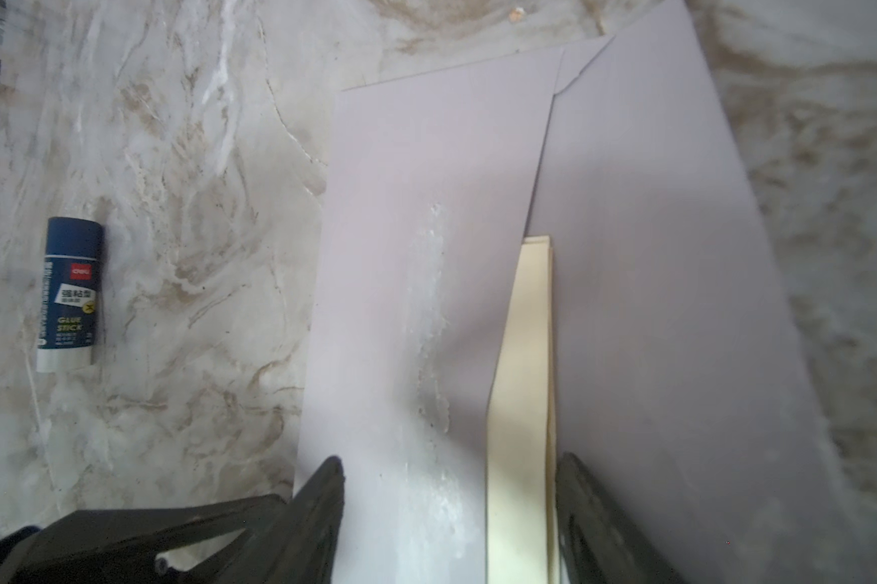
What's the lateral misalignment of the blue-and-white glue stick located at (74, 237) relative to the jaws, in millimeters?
left by 254 mm
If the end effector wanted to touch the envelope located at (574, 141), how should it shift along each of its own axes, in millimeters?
right by 39 mm, up by 76 mm, forward by 46 mm
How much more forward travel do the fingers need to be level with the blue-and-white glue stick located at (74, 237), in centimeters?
~16.0 cm
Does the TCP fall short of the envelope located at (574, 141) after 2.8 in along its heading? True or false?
false
